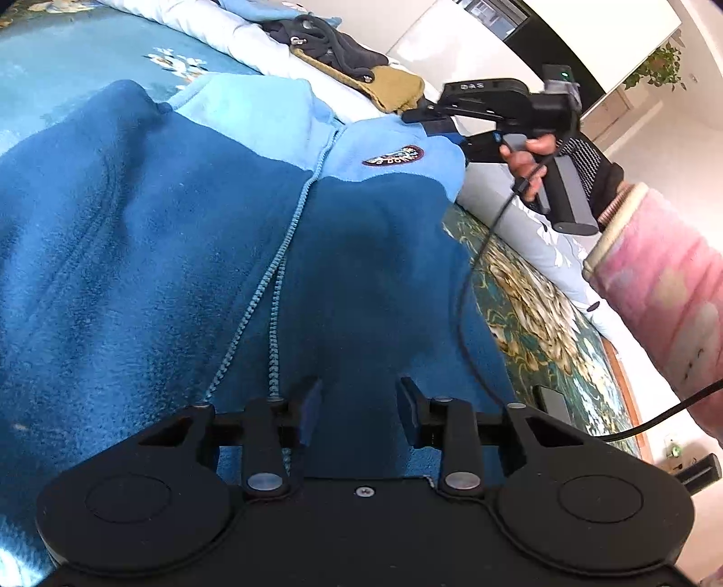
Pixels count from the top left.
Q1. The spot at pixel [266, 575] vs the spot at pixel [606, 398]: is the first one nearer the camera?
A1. yes

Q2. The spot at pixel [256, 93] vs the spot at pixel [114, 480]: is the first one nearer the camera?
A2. no

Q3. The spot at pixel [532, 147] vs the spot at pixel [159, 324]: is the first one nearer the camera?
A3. no

